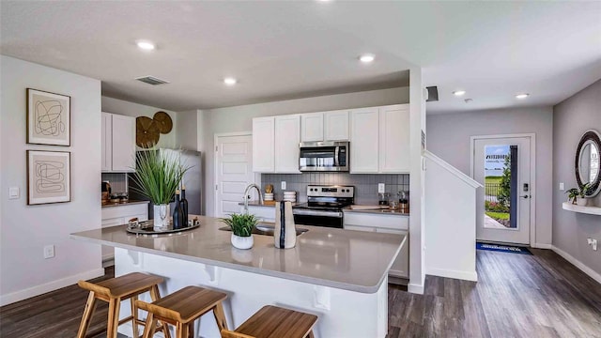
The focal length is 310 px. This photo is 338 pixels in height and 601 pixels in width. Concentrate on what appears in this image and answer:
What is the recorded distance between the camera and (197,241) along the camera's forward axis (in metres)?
2.04

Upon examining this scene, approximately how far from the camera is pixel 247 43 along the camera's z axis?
2.69m

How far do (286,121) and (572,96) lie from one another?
4190 millimetres

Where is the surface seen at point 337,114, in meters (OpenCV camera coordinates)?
(0.50, -0.75, 4.14)

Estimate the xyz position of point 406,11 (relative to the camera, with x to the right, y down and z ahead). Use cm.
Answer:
(74, -110, 213)

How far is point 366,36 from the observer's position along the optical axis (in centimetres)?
252

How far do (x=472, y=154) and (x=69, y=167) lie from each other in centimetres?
637

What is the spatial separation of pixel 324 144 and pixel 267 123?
1045 mm

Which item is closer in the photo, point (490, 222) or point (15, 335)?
point (15, 335)

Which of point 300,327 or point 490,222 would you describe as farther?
point 490,222

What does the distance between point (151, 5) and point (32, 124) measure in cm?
223

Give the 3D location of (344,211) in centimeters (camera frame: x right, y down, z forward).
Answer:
(55, 54, 385)

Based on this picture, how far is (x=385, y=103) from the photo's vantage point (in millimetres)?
4133

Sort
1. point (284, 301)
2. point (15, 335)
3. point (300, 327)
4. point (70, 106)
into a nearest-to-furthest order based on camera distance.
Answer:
1. point (300, 327)
2. point (284, 301)
3. point (15, 335)
4. point (70, 106)

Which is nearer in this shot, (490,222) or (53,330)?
(53,330)

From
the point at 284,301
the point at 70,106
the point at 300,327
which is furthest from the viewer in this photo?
the point at 70,106

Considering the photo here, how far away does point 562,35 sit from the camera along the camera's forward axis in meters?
2.48

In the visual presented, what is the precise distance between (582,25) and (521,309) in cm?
256

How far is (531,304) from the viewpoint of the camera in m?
3.11

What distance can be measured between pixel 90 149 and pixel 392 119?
3742 mm

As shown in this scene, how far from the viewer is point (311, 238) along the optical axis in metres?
2.17

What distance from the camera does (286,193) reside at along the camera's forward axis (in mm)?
4742

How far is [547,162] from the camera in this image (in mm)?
5262
